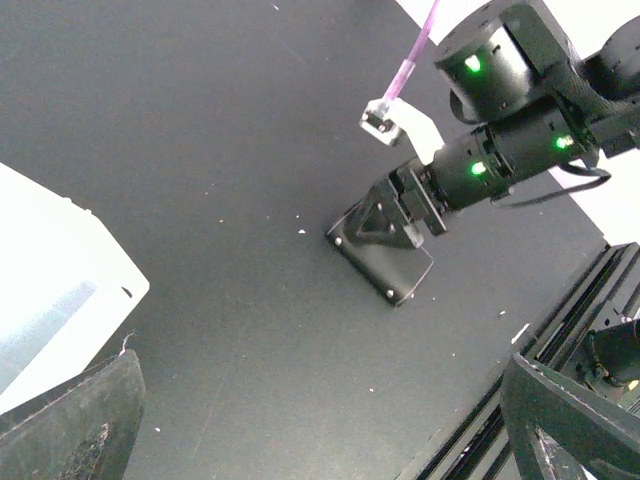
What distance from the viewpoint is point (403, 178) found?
1.066ft

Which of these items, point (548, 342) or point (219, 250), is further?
point (548, 342)

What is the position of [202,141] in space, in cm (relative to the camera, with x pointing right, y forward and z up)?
(-12.0, 39.7, 10.3)

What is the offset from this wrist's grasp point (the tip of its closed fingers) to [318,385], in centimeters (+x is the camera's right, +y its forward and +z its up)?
(-0.3, 22.8, -8.4)

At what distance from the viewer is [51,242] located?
266 millimetres

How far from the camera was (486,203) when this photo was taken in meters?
0.54

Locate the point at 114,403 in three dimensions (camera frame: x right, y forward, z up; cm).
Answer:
(-4.4, 8.3, -3.4)

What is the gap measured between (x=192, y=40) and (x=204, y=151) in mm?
174

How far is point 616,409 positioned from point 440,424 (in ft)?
1.05

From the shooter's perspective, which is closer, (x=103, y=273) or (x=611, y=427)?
(x=611, y=427)

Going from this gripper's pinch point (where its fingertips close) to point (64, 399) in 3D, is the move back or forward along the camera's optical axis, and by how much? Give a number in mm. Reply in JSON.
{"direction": "back", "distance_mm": 27}

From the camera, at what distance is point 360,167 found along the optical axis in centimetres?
47.5

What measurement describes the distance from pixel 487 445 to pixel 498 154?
0.864 ft

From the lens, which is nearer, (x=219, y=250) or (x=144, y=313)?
(x=144, y=313)

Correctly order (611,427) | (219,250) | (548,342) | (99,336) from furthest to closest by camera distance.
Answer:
(548,342), (219,250), (99,336), (611,427)

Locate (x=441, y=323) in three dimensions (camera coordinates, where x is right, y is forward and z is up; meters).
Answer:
(0.125, 0.408, -0.084)

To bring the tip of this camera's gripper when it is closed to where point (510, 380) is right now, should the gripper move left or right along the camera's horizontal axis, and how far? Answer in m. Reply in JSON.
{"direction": "right", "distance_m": 0.044}

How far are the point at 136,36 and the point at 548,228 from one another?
1.969ft

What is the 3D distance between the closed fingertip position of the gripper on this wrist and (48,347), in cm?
20.1

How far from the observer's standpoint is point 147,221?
0.33 metres

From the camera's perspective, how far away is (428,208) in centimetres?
31.9

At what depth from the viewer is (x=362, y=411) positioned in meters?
0.33

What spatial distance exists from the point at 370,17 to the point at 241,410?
0.67 m

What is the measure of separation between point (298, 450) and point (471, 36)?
30.9cm

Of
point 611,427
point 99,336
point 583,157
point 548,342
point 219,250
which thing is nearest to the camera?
point 611,427

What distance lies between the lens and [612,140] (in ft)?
0.83

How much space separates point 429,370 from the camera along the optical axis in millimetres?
374
